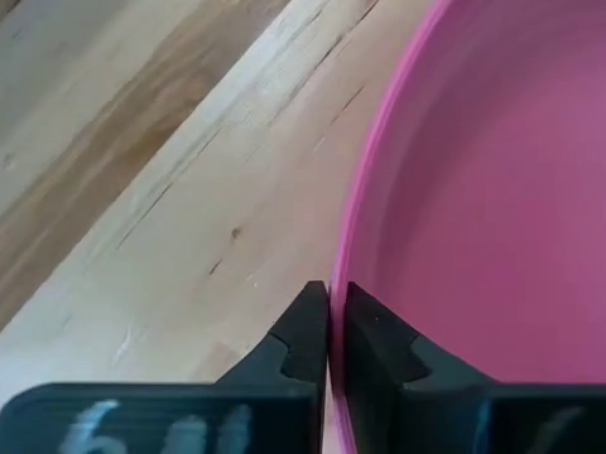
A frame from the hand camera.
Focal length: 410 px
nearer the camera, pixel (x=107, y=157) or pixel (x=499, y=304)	Pixel (x=107, y=157).
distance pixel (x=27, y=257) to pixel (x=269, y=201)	6.6 cm.
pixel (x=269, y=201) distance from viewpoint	12.4 cm.
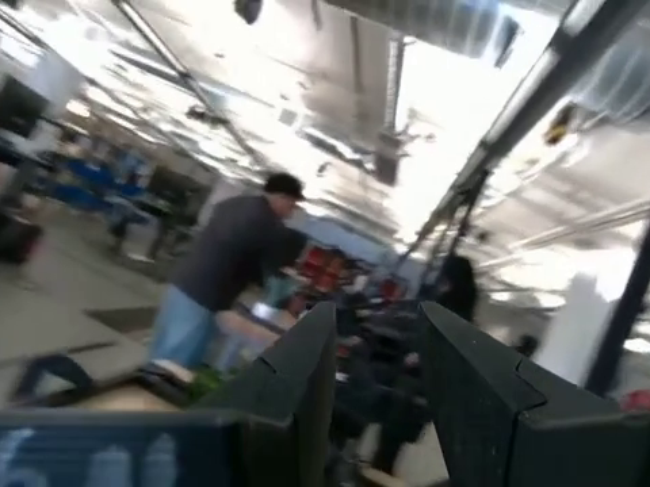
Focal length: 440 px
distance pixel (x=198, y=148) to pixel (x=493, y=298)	361.0 cm.
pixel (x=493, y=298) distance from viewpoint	440.4 cm.
